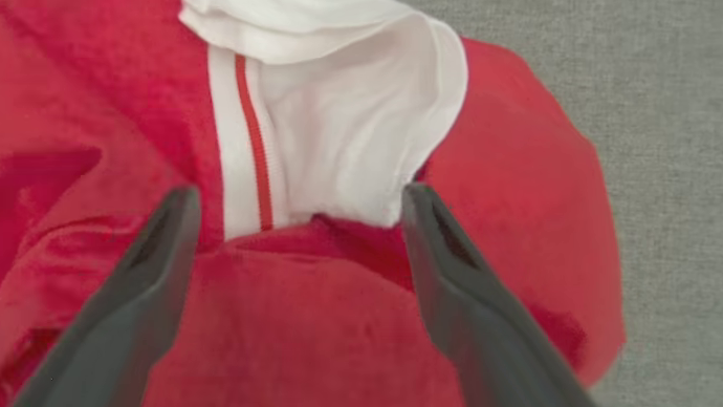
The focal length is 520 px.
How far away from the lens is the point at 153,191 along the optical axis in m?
0.117

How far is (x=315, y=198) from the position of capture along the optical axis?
12.8 centimetres

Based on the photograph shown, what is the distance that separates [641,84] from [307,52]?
12.4 cm

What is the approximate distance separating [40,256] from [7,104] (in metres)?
0.036

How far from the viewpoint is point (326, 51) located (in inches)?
4.90

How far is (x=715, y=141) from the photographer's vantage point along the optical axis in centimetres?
18.8

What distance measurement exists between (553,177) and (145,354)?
0.102m

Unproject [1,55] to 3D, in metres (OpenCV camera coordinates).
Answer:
(-0.079, -0.033, 0.100)

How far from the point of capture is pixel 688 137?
0.187m

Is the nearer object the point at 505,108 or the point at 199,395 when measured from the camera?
the point at 199,395

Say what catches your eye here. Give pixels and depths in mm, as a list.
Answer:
- white sleeve (323, 90): 129 mm

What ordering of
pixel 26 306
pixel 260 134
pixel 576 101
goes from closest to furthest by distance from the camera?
pixel 26 306, pixel 260 134, pixel 576 101

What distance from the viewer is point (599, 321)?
0.137 meters

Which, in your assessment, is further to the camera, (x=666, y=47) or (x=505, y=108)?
(x=666, y=47)

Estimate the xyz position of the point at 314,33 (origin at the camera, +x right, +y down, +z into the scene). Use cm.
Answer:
(-1.1, -4.2, 12.4)

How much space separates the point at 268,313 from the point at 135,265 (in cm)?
3.7

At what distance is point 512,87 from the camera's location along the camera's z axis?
157 mm

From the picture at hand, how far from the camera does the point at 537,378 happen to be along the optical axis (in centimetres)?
7.0
